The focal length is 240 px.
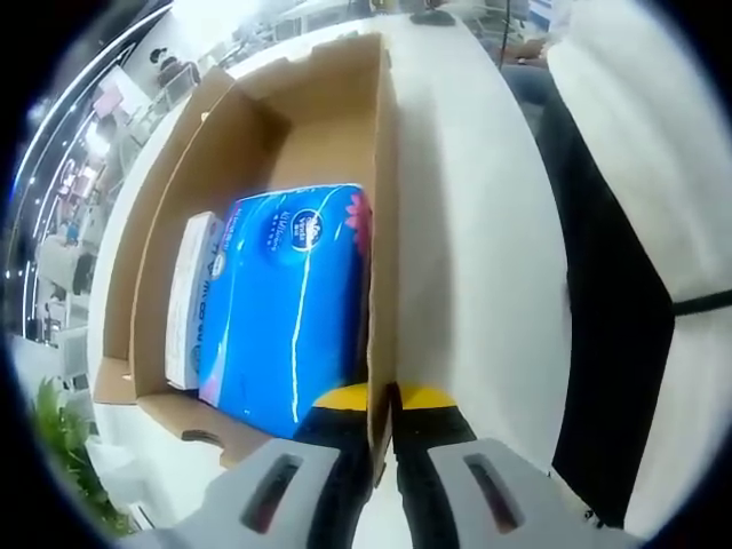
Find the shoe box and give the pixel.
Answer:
(384, 229)

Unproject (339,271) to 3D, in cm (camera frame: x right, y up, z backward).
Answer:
(-1.8, 0.3, -10.7)

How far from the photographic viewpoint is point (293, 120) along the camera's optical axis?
0.675 ft

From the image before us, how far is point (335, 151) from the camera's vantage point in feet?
0.635

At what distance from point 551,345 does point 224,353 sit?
0.200m

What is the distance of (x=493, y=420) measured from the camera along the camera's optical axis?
0.125 m

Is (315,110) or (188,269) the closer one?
(188,269)

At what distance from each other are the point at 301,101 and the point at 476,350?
26.4cm

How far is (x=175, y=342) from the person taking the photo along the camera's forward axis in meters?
0.106

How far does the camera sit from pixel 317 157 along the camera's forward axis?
0.643ft

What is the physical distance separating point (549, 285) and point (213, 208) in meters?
0.258

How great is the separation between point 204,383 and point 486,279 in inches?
7.49

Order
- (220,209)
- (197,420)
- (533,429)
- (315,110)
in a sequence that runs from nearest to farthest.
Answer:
(197,420), (533,429), (220,209), (315,110)

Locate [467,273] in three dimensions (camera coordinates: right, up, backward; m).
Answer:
(0.059, 0.003, -0.154)

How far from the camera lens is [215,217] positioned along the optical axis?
13.0 centimetres

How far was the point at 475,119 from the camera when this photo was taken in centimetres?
18.7

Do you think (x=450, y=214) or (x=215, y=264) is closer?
(x=215, y=264)

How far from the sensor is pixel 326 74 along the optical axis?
156 mm
